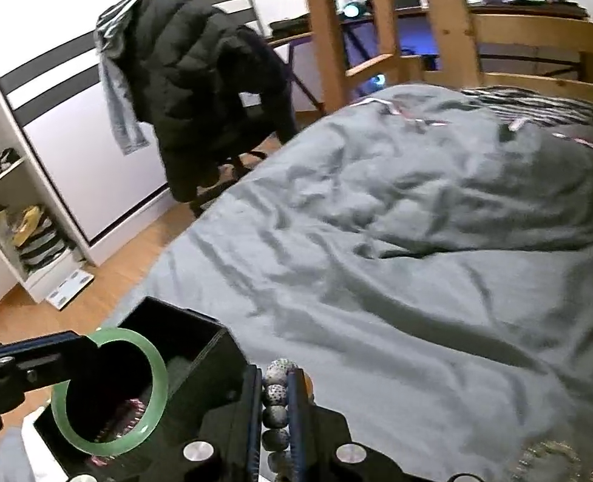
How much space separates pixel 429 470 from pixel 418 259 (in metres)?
0.208

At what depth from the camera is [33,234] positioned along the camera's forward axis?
5.607ft

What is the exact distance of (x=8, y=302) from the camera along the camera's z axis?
185.5 cm

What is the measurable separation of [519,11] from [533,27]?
87.4 cm

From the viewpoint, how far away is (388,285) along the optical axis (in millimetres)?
323

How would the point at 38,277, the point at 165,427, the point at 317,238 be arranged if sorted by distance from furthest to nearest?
the point at 38,277
the point at 317,238
the point at 165,427

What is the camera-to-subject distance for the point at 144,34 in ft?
3.702

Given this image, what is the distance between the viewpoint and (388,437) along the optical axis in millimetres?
234

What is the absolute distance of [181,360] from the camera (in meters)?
0.359

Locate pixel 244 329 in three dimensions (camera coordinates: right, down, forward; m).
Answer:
(-0.051, 0.087, 0.361)

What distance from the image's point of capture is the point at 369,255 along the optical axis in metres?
0.389

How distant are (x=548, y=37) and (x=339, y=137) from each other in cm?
58.1

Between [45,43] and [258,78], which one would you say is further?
[45,43]

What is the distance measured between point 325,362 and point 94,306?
156.5cm

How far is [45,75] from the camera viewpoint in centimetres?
146.8

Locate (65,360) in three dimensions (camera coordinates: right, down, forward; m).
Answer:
(-0.103, 0.050, 0.137)

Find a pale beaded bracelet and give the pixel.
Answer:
(280, 421)

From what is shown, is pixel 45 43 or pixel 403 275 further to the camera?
pixel 45 43
